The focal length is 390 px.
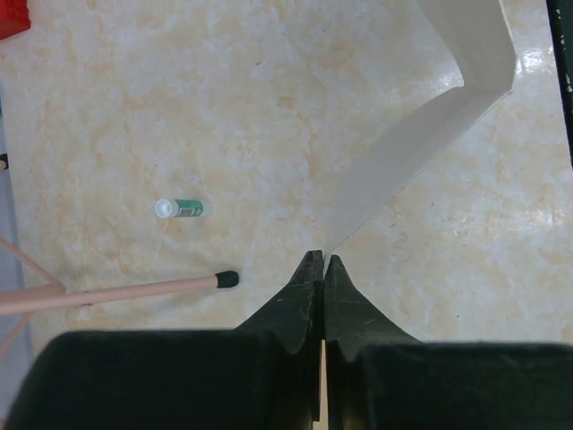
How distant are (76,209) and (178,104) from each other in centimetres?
20.6

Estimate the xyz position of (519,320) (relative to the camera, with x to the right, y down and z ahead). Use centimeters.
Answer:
(23.2, 10.5, 36.3)

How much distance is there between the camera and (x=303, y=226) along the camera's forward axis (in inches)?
17.25

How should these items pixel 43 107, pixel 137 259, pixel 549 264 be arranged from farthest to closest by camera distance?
pixel 43 107 → pixel 137 259 → pixel 549 264

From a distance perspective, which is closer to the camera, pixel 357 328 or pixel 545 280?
pixel 357 328

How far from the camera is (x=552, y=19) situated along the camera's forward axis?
348 millimetres

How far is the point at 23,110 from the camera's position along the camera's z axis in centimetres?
57.7

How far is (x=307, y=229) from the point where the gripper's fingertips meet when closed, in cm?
28.8

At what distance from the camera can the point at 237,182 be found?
0.47 meters

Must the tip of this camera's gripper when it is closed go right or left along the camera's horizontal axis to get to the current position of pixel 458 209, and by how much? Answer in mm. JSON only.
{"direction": "right", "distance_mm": 162}

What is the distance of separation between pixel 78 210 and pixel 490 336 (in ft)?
1.75

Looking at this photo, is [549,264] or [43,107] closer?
[549,264]

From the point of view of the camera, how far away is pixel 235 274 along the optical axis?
457mm

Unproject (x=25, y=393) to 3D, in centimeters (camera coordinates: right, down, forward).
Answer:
(-2.1, 1.4, 3.3)

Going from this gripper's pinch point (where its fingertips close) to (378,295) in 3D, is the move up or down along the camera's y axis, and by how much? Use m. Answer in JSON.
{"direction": "down", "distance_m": 0.067}

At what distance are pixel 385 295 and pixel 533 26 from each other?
1.007 ft

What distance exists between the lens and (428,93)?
38.9 cm

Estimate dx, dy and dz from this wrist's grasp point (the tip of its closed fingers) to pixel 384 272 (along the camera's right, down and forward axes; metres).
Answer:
(0.092, 0.043, 0.260)

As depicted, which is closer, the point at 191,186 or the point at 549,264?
the point at 549,264

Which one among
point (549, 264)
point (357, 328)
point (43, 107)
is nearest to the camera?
point (357, 328)

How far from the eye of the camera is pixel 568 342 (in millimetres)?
349

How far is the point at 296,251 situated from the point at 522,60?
304mm

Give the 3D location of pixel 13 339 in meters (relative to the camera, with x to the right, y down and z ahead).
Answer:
(-0.369, 0.170, 0.557)

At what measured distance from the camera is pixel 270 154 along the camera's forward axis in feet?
1.48

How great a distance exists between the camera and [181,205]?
420 mm

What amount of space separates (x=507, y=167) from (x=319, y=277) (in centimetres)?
33.2

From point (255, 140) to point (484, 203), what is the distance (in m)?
0.26
